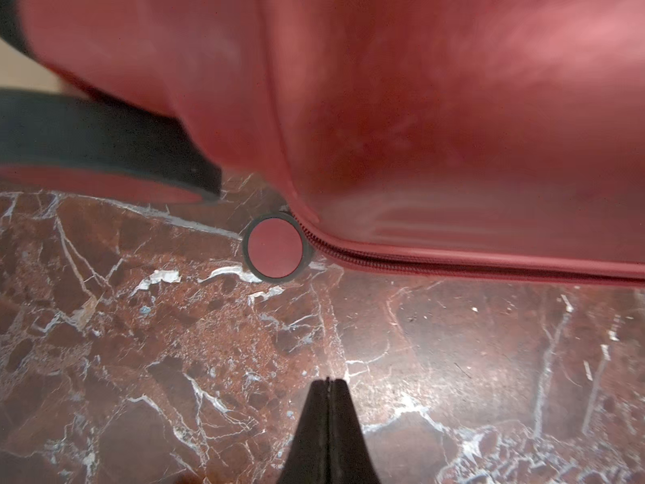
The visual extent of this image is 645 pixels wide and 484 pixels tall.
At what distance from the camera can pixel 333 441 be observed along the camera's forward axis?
0.068m

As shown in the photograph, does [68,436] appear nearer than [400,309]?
No

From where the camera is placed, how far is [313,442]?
0.219ft

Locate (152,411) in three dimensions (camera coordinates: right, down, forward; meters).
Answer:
(-0.166, 0.156, 0.272)

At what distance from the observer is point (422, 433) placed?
0.801ft

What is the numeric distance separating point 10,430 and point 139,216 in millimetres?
245

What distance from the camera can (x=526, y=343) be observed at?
0.238 metres

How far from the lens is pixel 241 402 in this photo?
0.263 meters

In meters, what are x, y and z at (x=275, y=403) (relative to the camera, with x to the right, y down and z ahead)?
(-0.044, 0.144, 0.259)

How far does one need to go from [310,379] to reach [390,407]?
77mm

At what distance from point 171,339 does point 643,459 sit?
0.434 metres

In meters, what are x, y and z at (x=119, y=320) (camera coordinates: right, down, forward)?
(-0.204, 0.074, 0.279)

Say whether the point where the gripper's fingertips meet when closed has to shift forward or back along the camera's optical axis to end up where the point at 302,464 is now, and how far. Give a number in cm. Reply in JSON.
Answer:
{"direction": "back", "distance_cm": 3.5}

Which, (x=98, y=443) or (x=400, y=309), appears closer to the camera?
(x=400, y=309)

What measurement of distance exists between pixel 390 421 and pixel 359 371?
0.049 meters

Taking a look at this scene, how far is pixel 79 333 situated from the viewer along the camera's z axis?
0.928 feet

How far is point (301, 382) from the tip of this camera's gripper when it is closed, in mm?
179

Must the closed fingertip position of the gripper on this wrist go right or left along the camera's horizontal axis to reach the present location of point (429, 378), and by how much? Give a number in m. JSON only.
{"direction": "right", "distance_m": 0.095}

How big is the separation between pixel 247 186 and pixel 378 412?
0.236 meters

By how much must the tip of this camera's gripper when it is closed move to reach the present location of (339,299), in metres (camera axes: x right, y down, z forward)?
(0.014, 0.001, 0.161)

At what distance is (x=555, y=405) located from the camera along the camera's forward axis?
0.233 m

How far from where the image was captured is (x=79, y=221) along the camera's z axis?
0.945 ft

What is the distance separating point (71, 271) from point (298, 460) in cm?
33.9

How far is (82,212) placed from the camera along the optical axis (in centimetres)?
28.8

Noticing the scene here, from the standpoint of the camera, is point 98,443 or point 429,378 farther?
point 98,443
